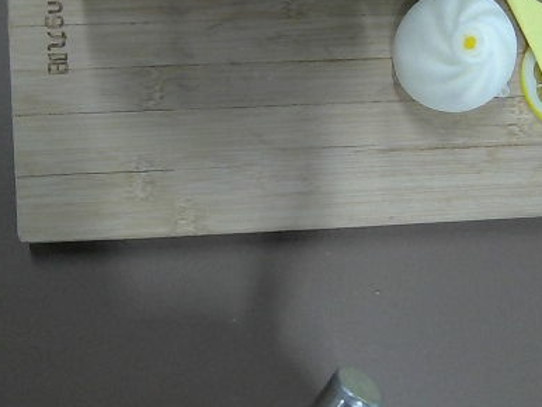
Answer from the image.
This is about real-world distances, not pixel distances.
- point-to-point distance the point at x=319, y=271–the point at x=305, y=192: 0.046 m
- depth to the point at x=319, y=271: 0.347 m
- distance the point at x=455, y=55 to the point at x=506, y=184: 0.079 m
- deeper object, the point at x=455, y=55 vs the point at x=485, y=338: The point at x=485, y=338
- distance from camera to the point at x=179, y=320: 0.347 m
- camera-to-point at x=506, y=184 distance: 0.334 m
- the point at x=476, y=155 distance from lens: 0.332 m
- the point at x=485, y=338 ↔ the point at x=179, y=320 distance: 0.164 m
